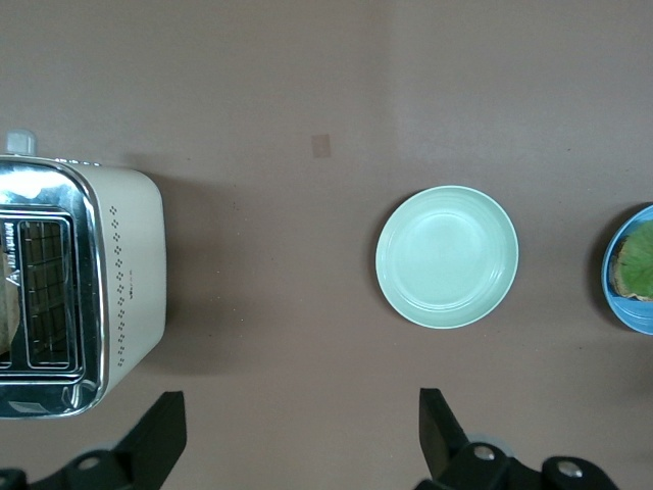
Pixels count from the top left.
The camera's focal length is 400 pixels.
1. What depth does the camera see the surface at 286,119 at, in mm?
approximately 522 mm
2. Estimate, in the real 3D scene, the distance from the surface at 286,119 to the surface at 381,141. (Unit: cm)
approximately 13.0 cm
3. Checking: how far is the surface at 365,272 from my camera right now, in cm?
approximately 55.9 cm
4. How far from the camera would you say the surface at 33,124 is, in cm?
approximately 50.6 cm
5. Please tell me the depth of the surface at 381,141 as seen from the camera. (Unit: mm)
approximately 533 mm
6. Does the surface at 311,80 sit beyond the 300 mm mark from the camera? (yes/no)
yes
